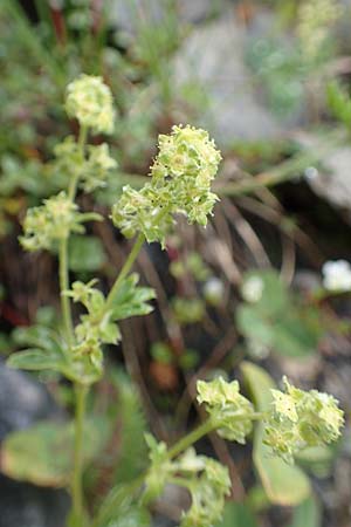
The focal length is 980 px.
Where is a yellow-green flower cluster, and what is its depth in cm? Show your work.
Position in the image: (172, 186)
Opposite edges: (130, 237), (211, 139)
Apparent size = √((211 − 130)² + (237 − 139)²) = 127 px
Physical size ≈ 1.6 cm
Distance from the camera = focal length × physical size ÷ apparent size = 980 × 1.6 ÷ 127 = 12.3 cm
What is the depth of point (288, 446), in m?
0.131
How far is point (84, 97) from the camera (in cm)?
16.0
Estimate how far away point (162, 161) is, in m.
0.124
